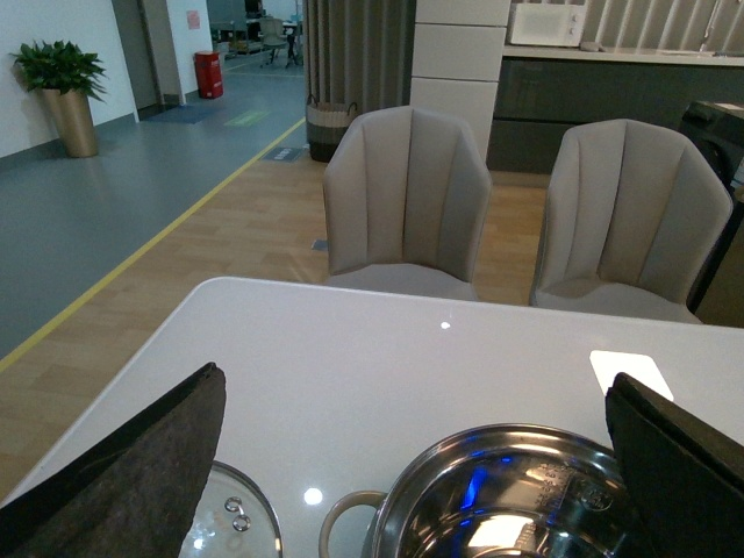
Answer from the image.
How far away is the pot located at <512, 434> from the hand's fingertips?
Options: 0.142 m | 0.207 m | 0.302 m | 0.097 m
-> 0.302 m
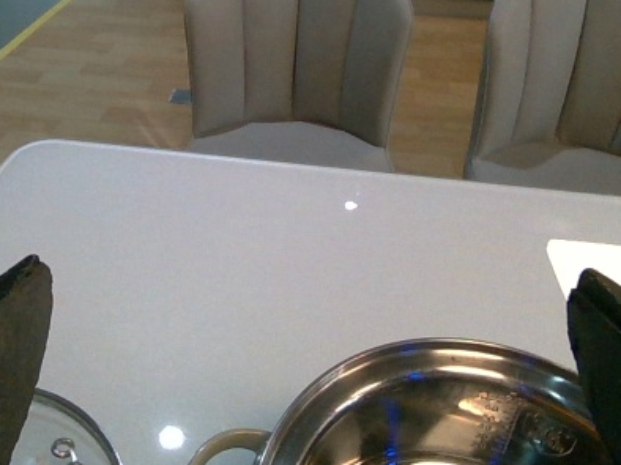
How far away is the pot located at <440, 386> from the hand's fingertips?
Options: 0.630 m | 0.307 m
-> 0.307 m
